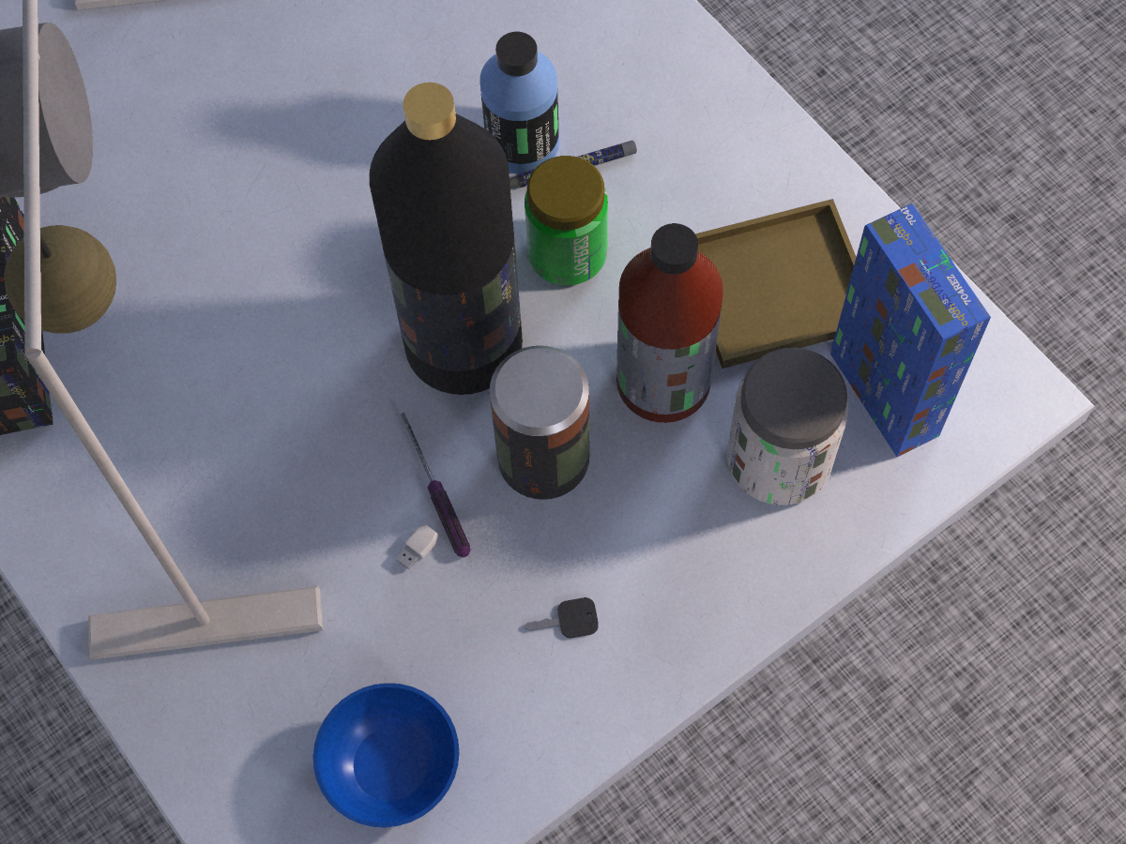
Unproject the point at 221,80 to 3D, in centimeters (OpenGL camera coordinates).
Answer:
(-27.2, 27.3, -144.7)

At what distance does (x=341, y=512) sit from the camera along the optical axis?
1294mm

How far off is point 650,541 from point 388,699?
0.709ft

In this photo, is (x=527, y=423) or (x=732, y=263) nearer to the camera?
(x=527, y=423)

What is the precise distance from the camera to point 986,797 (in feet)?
6.874

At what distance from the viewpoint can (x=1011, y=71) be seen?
2504mm

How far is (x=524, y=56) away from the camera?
1302 mm

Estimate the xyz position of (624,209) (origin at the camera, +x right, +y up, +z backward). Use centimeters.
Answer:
(4.7, 16.3, -139.2)

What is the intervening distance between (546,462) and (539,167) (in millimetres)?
220

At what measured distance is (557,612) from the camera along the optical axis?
1.258m

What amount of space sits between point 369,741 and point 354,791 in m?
0.036

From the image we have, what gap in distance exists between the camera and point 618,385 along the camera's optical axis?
132.0 cm

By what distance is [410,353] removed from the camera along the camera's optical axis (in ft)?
4.293

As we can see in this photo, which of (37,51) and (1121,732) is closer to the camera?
(37,51)

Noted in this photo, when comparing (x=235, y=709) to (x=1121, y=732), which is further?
(x=1121, y=732)

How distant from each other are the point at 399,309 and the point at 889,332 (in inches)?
13.17

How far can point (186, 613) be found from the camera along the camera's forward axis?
125.2 centimetres
